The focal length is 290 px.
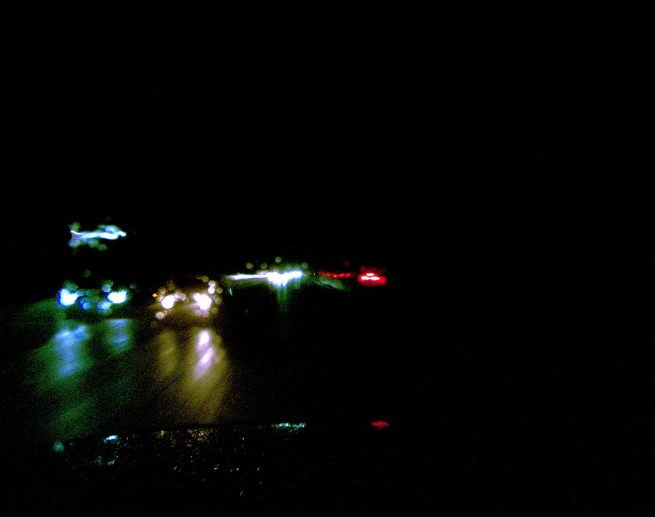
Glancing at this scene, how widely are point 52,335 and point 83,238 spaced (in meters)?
4.67

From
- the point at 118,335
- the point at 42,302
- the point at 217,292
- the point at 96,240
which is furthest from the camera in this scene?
the point at 42,302

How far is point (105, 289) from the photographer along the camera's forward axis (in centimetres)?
1049

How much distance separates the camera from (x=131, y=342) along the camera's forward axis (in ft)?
22.2

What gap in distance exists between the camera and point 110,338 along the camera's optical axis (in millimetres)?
7264

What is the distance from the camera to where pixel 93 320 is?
33.7 feet

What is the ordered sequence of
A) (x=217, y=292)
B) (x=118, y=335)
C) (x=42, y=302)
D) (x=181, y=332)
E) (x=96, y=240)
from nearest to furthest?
(x=118, y=335)
(x=181, y=332)
(x=217, y=292)
(x=96, y=240)
(x=42, y=302)

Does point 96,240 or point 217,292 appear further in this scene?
point 96,240

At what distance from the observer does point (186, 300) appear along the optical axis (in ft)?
29.1

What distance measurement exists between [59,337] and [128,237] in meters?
4.91

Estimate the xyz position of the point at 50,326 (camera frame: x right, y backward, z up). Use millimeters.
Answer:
(-9804, -9209, -2382)

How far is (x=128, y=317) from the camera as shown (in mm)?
11077

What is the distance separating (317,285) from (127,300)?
2183 centimetres

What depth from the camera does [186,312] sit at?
873cm

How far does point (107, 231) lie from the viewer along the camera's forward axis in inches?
465

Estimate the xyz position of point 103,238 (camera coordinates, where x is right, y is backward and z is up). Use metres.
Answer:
(-8.90, -10.76, 0.81)

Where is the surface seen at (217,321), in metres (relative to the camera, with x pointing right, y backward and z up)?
(-3.80, -9.55, -2.16)

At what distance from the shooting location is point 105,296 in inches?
417

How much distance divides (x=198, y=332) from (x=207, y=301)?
1.07 m

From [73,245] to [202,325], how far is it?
22.2 feet

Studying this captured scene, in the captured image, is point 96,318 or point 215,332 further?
point 96,318

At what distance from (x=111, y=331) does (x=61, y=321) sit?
13.6 ft

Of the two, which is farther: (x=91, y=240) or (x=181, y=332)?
(x=91, y=240)
